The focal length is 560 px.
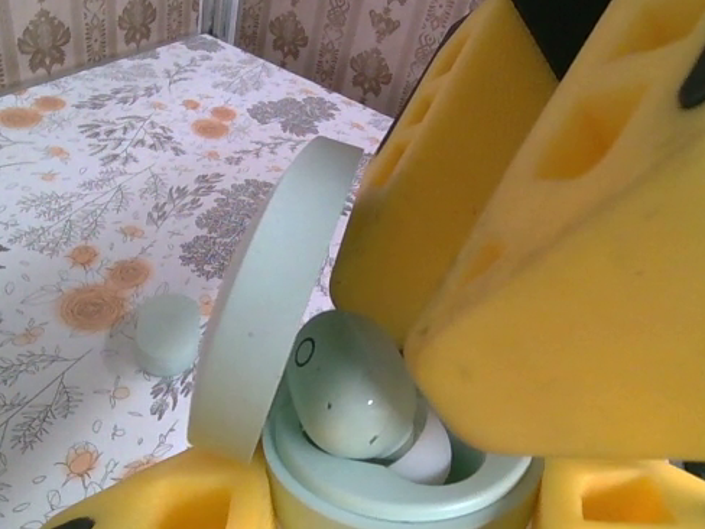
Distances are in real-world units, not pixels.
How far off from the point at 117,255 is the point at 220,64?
39.7 centimetres

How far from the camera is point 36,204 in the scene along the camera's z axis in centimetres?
48.2

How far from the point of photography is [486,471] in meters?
0.067

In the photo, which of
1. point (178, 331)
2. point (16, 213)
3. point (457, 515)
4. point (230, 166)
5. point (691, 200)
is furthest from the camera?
point (230, 166)

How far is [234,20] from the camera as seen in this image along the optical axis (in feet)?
2.845

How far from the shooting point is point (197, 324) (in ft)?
1.371

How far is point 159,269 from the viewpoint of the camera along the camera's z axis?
45.9 cm

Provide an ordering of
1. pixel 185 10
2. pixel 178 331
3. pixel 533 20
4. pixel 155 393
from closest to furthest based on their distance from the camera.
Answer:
pixel 533 20
pixel 155 393
pixel 178 331
pixel 185 10

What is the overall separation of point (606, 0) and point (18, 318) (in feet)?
1.355

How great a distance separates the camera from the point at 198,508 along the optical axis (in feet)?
0.231

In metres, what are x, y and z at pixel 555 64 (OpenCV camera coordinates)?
(0.037, -0.036, 0.099)

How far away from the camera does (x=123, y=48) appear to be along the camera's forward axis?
0.754 meters

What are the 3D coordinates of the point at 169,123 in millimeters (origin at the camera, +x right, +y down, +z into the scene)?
(-199, -154, 622)

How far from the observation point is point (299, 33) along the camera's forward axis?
83.3 cm

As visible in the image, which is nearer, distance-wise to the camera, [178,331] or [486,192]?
[486,192]

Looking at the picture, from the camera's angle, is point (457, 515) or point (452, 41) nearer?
point (457, 515)

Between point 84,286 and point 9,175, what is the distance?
0.152 meters

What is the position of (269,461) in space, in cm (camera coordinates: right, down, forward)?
(-1.0, 2.4, 7.1)

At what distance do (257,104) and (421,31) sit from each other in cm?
24.5

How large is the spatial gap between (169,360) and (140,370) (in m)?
0.021

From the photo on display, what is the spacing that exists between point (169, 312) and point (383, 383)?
0.370 m

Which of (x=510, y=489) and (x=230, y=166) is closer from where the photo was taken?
(x=510, y=489)

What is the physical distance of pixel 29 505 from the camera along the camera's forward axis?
313 millimetres
